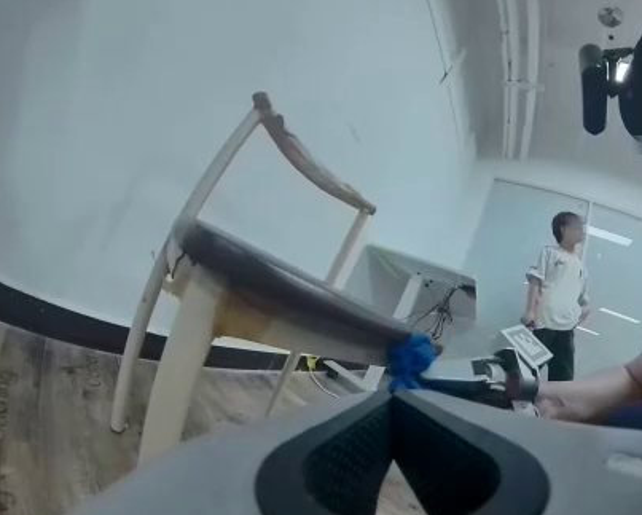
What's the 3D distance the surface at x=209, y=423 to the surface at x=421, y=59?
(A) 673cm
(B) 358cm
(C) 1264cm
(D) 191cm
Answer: D
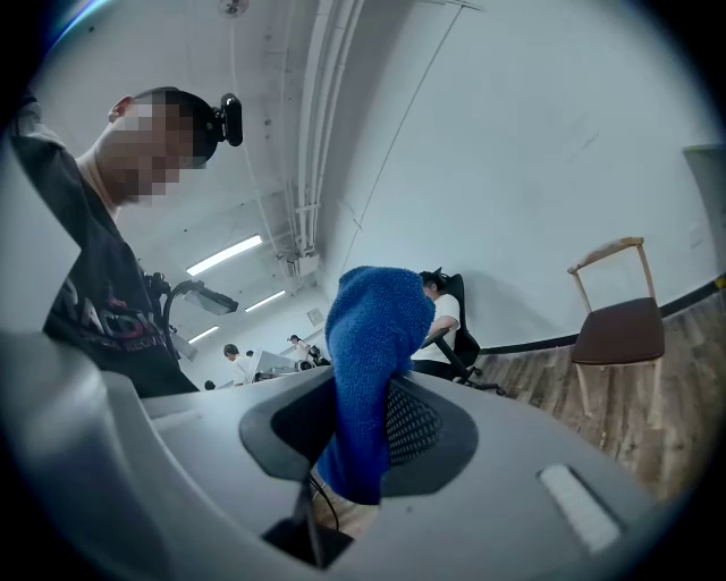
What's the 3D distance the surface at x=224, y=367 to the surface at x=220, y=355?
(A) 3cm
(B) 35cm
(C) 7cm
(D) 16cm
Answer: B
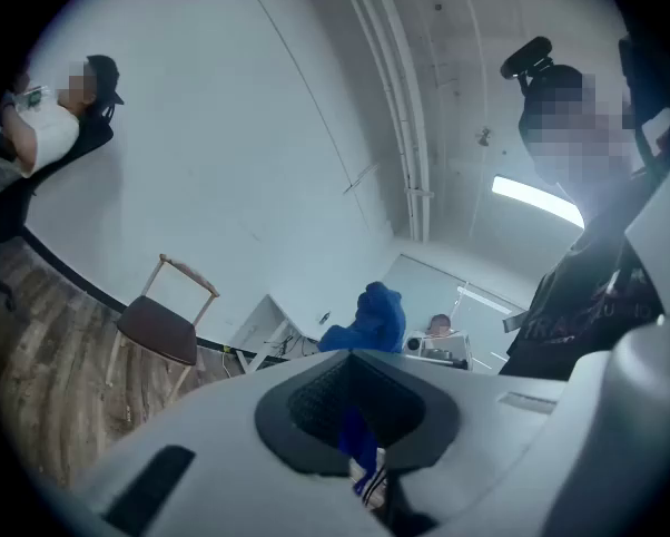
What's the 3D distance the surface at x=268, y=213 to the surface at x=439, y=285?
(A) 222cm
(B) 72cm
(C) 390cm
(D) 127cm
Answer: A
